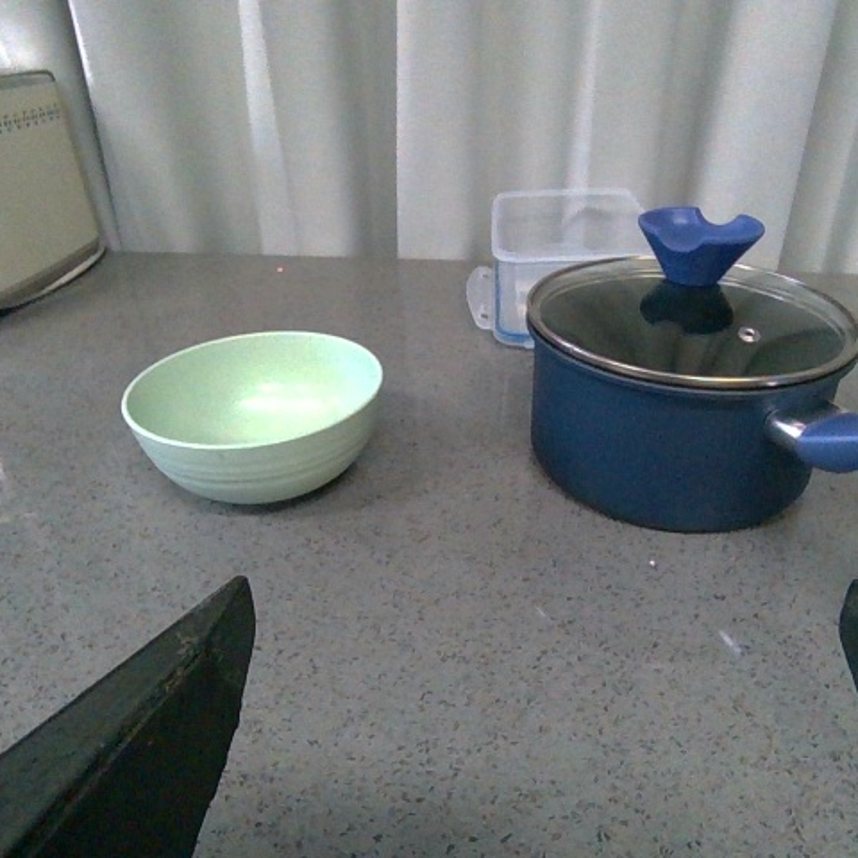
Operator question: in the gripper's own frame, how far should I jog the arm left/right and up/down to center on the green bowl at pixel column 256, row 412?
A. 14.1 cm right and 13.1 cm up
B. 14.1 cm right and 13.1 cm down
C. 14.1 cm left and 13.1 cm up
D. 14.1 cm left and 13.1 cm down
D
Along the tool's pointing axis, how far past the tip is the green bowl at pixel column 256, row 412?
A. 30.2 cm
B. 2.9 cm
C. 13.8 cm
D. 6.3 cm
A
